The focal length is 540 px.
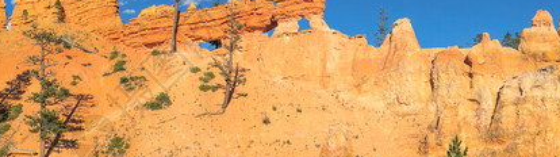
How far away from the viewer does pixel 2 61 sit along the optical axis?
53.1m

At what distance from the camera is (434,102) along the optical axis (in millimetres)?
48098

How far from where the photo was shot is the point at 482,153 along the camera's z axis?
151 feet

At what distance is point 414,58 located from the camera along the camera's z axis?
49.4m

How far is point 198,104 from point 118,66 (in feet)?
39.0

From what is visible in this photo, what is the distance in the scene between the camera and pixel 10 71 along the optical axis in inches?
2005

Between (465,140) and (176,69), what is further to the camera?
(176,69)

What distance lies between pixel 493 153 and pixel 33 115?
121 feet

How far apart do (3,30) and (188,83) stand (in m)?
29.4

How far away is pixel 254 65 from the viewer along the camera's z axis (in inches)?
2152

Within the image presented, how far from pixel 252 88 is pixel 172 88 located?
303 inches

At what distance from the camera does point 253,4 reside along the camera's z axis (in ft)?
189

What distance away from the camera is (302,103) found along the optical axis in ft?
162

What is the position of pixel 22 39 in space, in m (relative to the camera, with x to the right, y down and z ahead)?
(-30.51, -4.68, 58.95)

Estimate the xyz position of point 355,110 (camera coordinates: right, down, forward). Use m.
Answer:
(5.89, 2.72, 48.80)

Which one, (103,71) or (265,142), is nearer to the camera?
(265,142)

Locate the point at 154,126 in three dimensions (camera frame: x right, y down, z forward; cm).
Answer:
(-1089, 416, 4540)

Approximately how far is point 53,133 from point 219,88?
17.5 metres

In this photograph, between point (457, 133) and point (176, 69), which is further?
point (176, 69)

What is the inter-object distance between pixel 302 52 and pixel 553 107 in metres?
19.7

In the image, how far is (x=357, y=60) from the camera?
51857 mm
